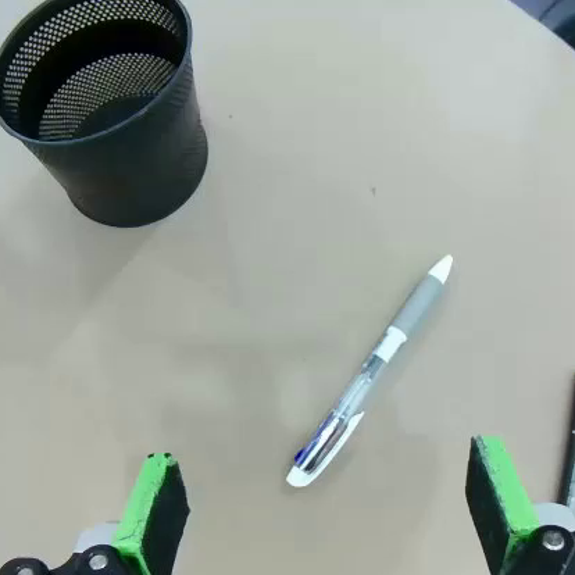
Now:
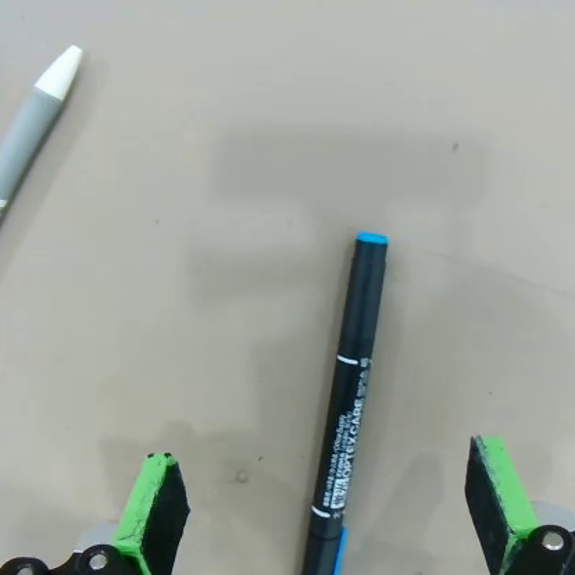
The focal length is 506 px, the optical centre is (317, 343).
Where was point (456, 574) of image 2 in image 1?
out of view
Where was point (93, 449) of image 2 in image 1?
[438, 498]
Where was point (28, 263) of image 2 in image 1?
[412, 379]
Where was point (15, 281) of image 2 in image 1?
[402, 390]
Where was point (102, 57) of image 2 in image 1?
[457, 264]
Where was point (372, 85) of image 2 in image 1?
out of view
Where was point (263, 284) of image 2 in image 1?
[536, 396]
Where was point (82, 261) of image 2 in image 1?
[448, 381]
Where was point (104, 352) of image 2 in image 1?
[456, 435]
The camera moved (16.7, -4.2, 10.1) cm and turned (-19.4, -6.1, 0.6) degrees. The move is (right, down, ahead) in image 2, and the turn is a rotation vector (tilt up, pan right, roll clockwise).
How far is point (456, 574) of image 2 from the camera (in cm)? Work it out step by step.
Match in image 1: out of view, so can't triangulate
Depth ≈ 17.4 cm
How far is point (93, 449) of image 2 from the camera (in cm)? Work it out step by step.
Match in image 1: (438, 498)
Lens distortion: too large to triangulate
Depth ≈ 15.6 cm
